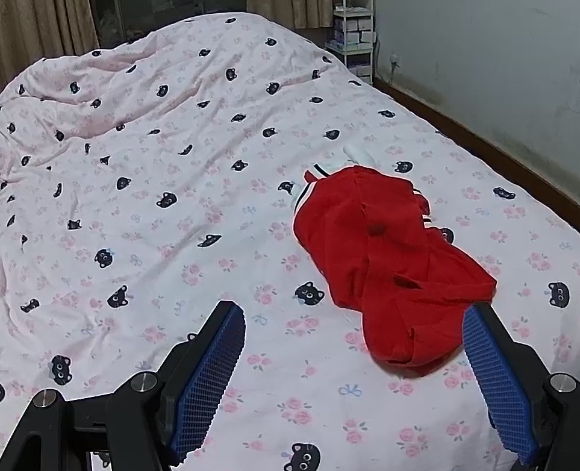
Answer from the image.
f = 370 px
Q: In this picture, how far from the camera is point 220,415?
A: 293 mm.
Q: Please report the distance between the lens and point 203,191.
A: 540 mm.
Q: point 184,12 further from lens than point 452,273
(yes/no)
A: Yes.
Q: In this picture, how far from the camera is point 446,180?
A: 489 mm.
